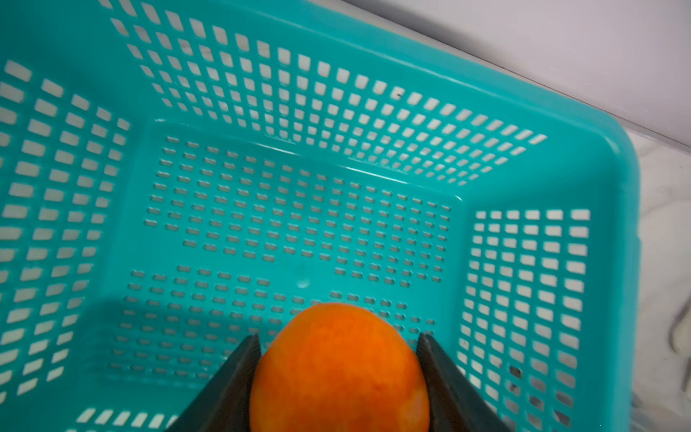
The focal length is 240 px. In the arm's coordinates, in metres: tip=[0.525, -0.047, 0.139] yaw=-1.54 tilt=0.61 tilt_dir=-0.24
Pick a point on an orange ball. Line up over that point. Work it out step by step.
Orange ball: pixel (339, 378)
Spot straight below the gripper: (337, 353)
Error right in the image ≈ -0.004 m
Error up in the image ≈ 0.004 m
Image right, in the arm's axes = (cos(yaw), sin(yaw)) = (cos(-1.54), sin(-1.54)) = (0.031, -1.000)
Image up, in the arm's axes = (-sin(yaw), cos(yaw)) = (1.000, 0.031)
Move = error right * image right + error up * image up = -0.004 * (0.031, -1.000) + 0.004 * (1.000, 0.031) = (0.004, 0.004) m
Goal = tip + move = (0.525, -0.047) + (0.004, 0.004) = (0.529, -0.043) m
Length of the move = sqrt(0.004^2 + 0.004^2) = 0.006 m
Lined up before moving (within 0.02 m)? 0.006 < 0.02, so yes
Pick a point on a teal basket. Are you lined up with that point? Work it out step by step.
Teal basket: pixel (613, 179)
Spot straight below the gripper: (337, 353)
Error right in the image ≈ 0.171 m
Error up in the image ≈ 0.075 m
Image right, in the arm's axes = (cos(yaw), sin(yaw)) = (cos(-1.54), sin(-1.54)) = (0.031, -1.000)
Image up, in the arm's axes = (-sin(yaw), cos(yaw)) = (1.000, 0.031)
Move = error right * image right + error up * image up = 0.171 * (0.031, -1.000) + 0.075 * (1.000, 0.031) = (0.080, -0.169) m
Goal = tip + move = (0.525, -0.047) + (0.080, -0.169) = (0.605, -0.216) m
Length of the move = sqrt(0.080^2 + (-0.169)^2) = 0.187 m
Lined up (within 0.02 m)? 0.187 >= 0.02, so no
